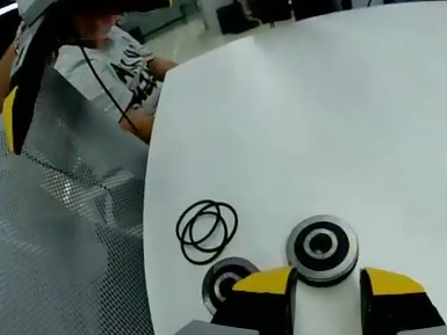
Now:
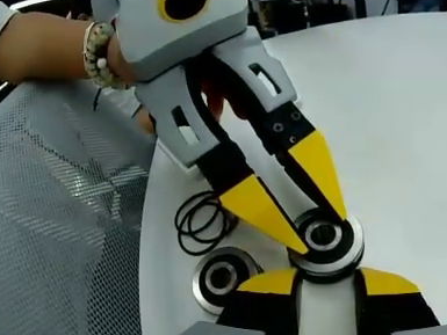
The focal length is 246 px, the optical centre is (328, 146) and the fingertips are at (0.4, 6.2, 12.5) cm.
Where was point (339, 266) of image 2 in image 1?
[336, 272]
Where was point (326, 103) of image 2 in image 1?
[316, 103]
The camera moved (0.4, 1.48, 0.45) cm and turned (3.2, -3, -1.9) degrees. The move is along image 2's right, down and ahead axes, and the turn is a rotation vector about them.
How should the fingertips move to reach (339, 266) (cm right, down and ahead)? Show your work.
Match in image 1: (336, 272)
Lens distortion: too large to triangulate
Depth by eye ≈ 11.2 cm
Right of the camera ≈ 0.6 cm
Down from the camera ≈ 5.9 cm
Offset = (right, down, depth) - fingertips = (0.6, 5.9, 11.2) - (0.4, 6.2, 12.5) = (0.2, -0.3, -1.3) cm
Between the fingers? yes
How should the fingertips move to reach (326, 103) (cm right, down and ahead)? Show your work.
Match in image 1: (316, 103)
Lens distortion: small
Corrected for the turn = (316, 103) rotated by (-3.2, 3, 1.9) degrees = (330, 117)
Parallax in y = 117 - 103 = 14 px
Pixels from centre = 117 - 146 = -29 px
Depth = (focal length * move down - pixels from centre * move ahead) / parallax = (246 * 1.48 - (-29) * 0.45) / 14 = (364.08 - (-13.05)) / 14 = 377.13 / 14 = 26.9 cm
Right of the camera = (x - centre x) * depth / focal length = (326 - 328) * 26.9 / 246 = -0.2 cm
Down from the camera = (y - centre y) * depth / focal length = (103 - 146) * 26.9 / 246 = -4.7 cm
Offset = (right, down, depth) - fingertips = (-0.2, -4.7, 26.9) - (0.4, 6.2, 12.5) = (-0.6, -10.9, 14.4) cm
Between the fingers? no
